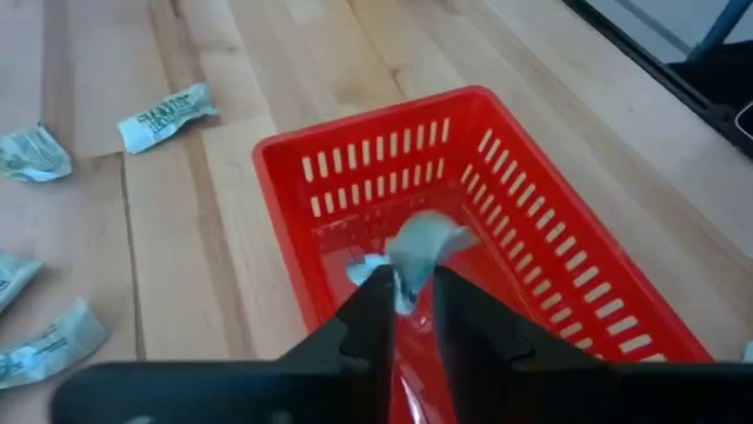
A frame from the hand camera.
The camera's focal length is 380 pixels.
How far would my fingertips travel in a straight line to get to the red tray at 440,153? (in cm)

It's 10.6cm.

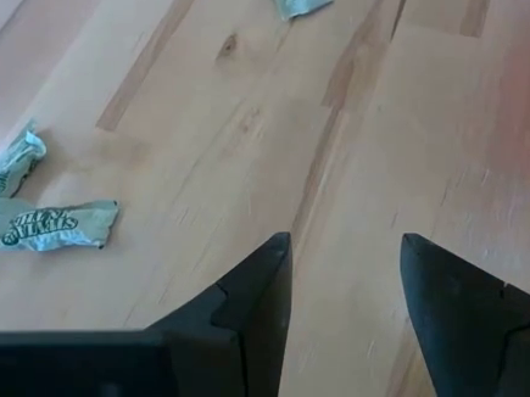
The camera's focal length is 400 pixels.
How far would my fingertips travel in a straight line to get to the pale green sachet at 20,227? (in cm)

It's 15.2cm.

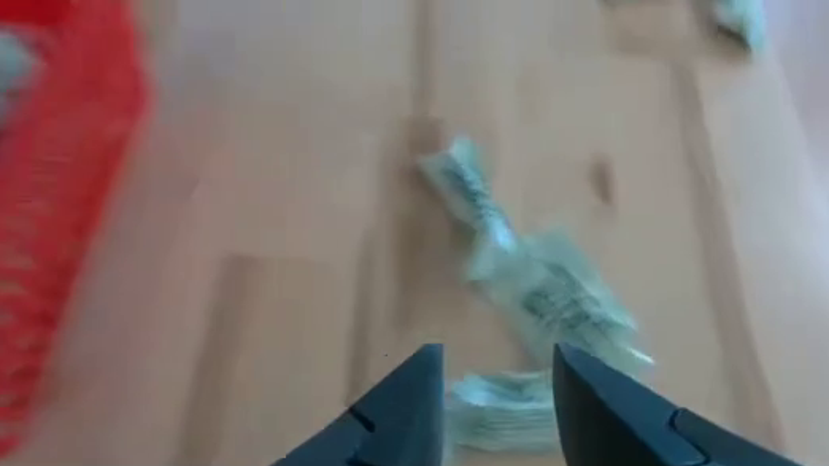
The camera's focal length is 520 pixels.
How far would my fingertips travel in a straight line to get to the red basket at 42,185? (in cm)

It's 11.9cm.

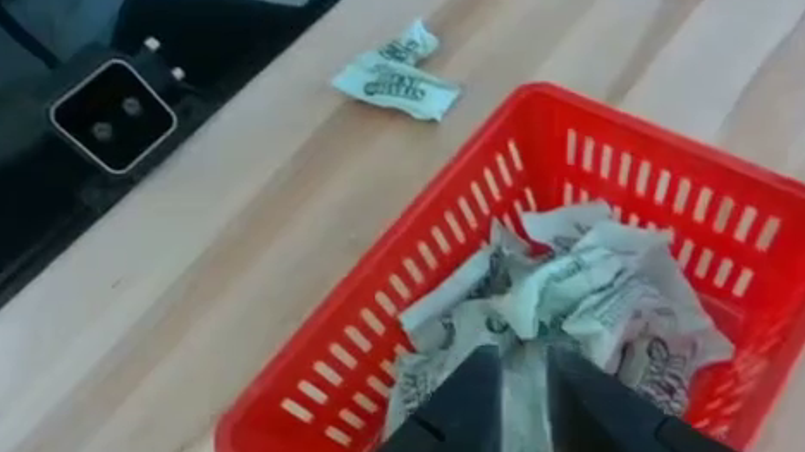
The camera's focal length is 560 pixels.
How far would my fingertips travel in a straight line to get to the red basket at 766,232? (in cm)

It's 10.2cm.

